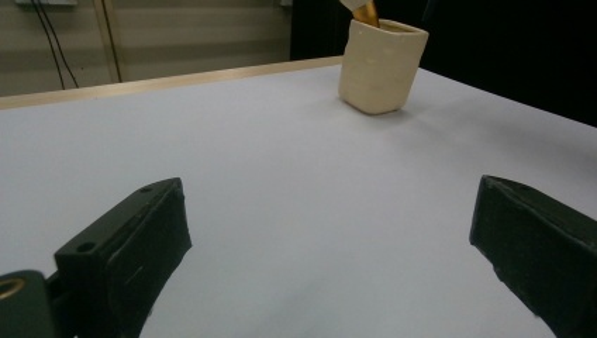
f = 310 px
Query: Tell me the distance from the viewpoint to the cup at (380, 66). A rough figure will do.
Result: It's about 38 centimeters away.
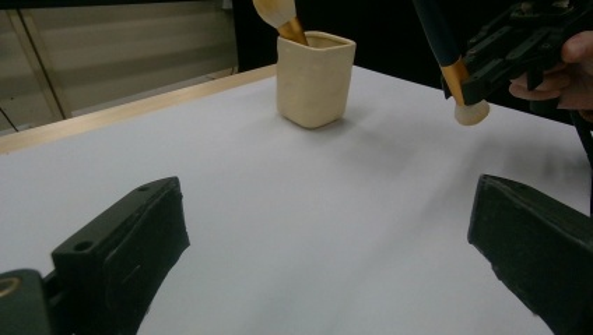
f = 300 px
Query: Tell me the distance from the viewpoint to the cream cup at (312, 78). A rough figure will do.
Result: It's about 37 centimeters away.
